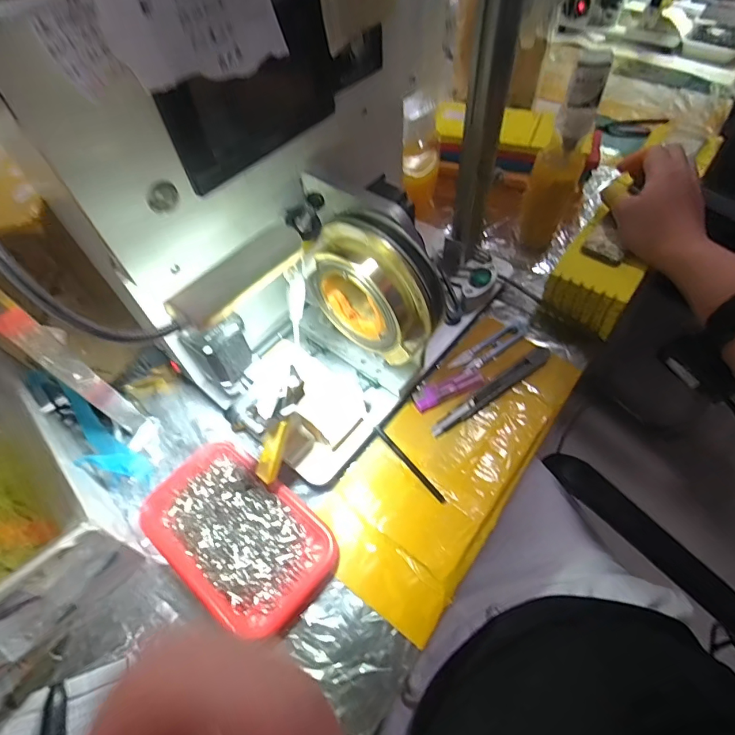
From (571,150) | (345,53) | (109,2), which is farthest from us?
(571,150)

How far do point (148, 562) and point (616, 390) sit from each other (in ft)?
3.997

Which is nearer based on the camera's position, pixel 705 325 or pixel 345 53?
pixel 345 53

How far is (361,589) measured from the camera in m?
0.368

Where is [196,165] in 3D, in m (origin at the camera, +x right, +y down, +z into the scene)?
(-0.113, -0.134, 0.293)

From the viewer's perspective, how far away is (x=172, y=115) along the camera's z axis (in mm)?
266

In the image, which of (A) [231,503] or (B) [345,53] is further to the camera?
(A) [231,503]

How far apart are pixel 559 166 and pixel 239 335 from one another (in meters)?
0.408

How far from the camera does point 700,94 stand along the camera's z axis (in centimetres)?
82.9

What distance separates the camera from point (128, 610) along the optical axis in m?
0.377

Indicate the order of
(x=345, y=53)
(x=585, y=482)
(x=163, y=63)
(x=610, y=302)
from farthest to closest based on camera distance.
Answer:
(x=585, y=482) → (x=610, y=302) → (x=345, y=53) → (x=163, y=63)

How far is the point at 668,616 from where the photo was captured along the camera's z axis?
43.5 centimetres

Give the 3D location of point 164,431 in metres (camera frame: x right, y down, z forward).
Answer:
(-0.212, 0.067, 0.464)

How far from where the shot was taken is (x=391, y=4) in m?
0.348

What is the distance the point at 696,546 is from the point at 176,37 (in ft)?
4.760

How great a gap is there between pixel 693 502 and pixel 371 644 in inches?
44.57

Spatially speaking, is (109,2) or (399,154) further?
(399,154)

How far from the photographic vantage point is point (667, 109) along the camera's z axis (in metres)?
0.794

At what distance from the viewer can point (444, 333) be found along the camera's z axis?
0.495m

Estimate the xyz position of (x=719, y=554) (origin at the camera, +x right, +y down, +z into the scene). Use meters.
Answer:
(0.872, 0.464, 1.100)

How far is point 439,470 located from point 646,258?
12.65 inches

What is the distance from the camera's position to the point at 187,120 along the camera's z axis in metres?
0.272

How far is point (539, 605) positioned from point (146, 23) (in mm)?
536
